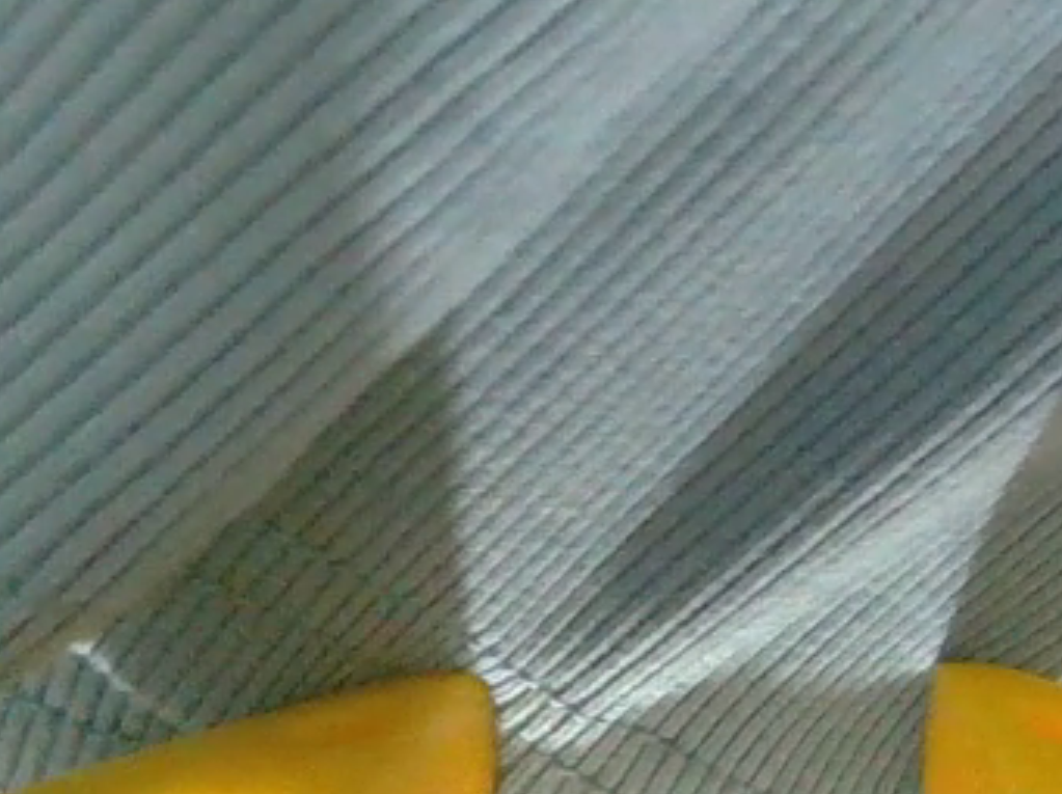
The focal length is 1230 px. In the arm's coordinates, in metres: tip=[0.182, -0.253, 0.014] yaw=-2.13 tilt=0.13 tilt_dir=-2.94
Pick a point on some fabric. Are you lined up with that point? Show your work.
Fabric: pixel (696, 132)
Where the gripper would land: (695, 732)
Error right in the image: about -0.001 m
Error up in the image: about 0.050 m
Image right, in the arm's axes = (cos(yaw), sin(yaw)) = (cos(-2.13), sin(-2.13)) = (-0.531, -0.848)
Image up, in the arm's axes = (-sin(yaw), cos(yaw)) = (0.848, -0.531)
Move = error right * image right + error up * image up = -0.001 * (-0.531, -0.848) + 0.050 * (0.848, -0.531) = (0.043, -0.026) m
Goal = tip + move = (0.182, -0.253) + (0.043, -0.026) = (0.225, -0.279) m
Distance to move = sqrt(0.043^2 + (-0.026)^2) = 0.050 m
Lined up (within 0.02 m)? 0.050 >= 0.02, so no
